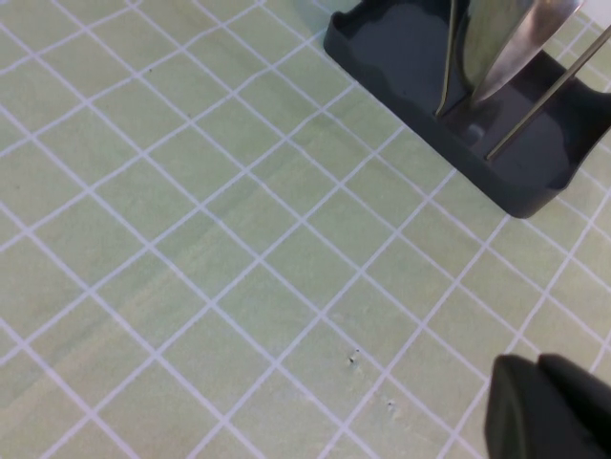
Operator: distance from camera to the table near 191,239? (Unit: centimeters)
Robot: ~33 cm
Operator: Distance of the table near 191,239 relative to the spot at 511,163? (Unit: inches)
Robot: ~10 in
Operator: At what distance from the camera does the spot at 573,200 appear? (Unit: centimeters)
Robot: ~43 cm
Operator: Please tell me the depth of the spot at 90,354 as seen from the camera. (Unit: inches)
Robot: ~11 in
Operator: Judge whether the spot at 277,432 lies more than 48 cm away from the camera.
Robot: no
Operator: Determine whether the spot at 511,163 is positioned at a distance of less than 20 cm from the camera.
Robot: no
